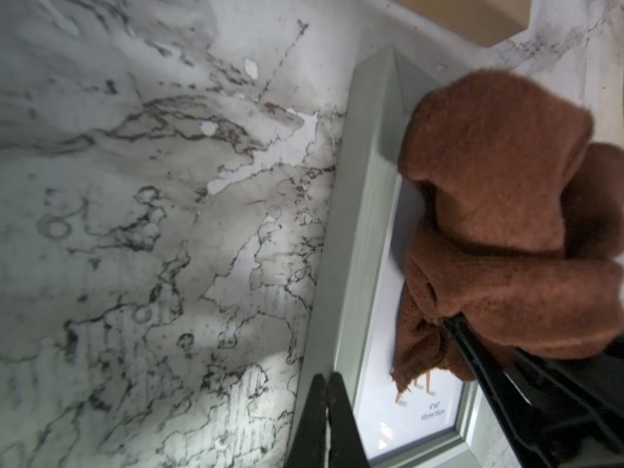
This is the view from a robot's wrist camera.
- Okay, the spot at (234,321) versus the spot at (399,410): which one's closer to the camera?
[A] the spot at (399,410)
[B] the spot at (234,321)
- [B] the spot at (234,321)
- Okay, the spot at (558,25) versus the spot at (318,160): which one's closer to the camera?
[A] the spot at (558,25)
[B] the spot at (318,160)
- [B] the spot at (318,160)
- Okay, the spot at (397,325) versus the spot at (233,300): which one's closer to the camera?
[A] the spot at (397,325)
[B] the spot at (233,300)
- [B] the spot at (233,300)
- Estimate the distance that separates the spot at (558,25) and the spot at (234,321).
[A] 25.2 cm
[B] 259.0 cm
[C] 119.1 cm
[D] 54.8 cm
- [A] 25.2 cm
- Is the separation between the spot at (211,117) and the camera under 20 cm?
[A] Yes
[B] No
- [A] Yes
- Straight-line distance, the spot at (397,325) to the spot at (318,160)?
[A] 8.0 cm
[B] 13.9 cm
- [A] 8.0 cm
